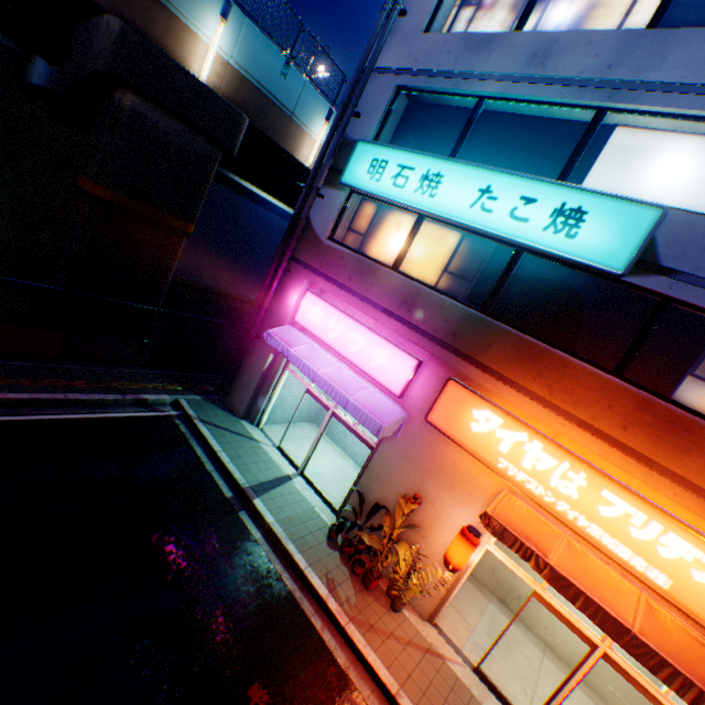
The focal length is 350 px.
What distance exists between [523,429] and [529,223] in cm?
430

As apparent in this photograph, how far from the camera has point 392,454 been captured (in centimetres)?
908

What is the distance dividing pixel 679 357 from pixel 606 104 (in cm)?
507

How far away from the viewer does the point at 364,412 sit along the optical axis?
8.71 metres

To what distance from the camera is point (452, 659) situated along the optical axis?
7586mm

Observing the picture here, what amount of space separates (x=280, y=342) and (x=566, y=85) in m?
9.14

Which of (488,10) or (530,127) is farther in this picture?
(488,10)

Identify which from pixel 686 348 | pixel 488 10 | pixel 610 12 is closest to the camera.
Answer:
pixel 686 348

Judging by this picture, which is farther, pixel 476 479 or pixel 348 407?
pixel 348 407

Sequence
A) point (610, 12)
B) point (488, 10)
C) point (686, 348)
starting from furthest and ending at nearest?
point (488, 10) → point (610, 12) → point (686, 348)

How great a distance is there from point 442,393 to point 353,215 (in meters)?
6.40

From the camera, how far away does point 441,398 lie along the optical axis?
830 cm

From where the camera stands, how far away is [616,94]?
22.4ft

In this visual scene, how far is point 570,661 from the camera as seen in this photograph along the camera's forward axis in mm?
8961

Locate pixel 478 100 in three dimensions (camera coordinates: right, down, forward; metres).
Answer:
(3.07, -6.13, 8.58)

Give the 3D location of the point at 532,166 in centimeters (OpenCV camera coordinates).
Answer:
(420, -432, 821)

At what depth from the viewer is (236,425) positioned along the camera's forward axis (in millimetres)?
11820

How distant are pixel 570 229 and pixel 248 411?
10.6m

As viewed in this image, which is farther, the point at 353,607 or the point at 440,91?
the point at 440,91

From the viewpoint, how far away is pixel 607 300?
710 centimetres

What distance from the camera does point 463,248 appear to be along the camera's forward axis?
894cm

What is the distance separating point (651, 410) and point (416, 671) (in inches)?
261

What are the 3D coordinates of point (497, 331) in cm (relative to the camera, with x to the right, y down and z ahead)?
(314, -47, 764)
